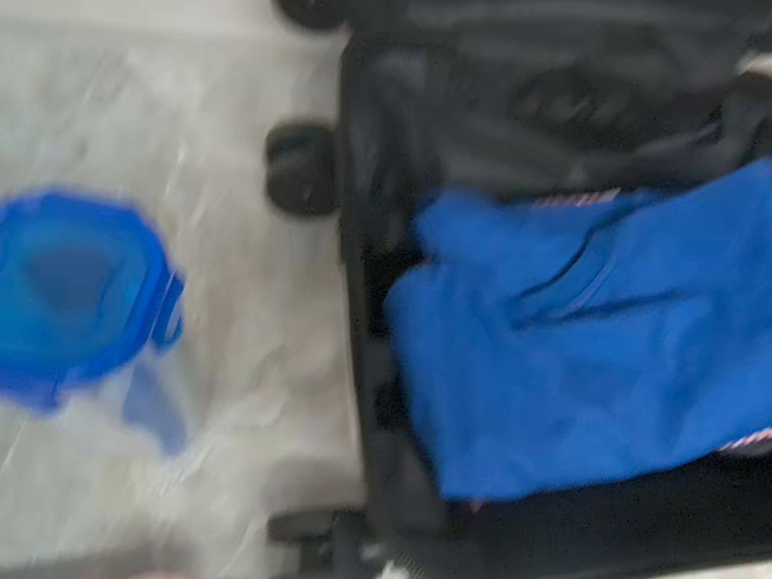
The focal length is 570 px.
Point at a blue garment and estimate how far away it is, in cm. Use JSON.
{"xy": [607, 337], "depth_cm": 34.8}
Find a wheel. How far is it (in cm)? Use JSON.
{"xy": [299, 145], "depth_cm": 39.5}
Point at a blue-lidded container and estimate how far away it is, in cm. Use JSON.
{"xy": [53, 298], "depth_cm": 24.2}
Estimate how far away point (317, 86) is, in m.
0.49
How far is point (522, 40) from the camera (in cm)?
40.1
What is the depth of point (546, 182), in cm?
46.3
